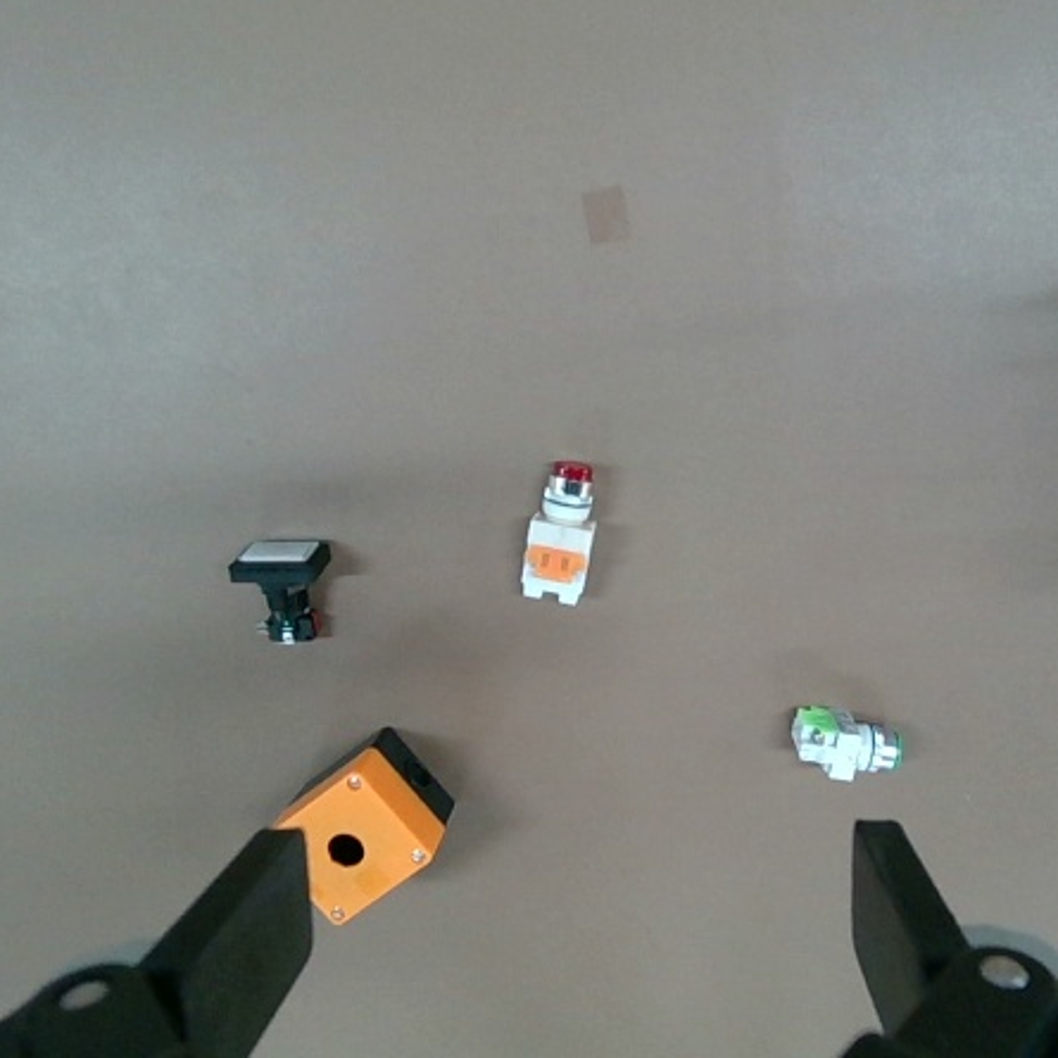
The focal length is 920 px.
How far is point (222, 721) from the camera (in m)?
0.591
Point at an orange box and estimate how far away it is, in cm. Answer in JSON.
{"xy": [364, 826], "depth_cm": 53.5}
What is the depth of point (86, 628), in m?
0.580
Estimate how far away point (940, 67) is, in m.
0.504
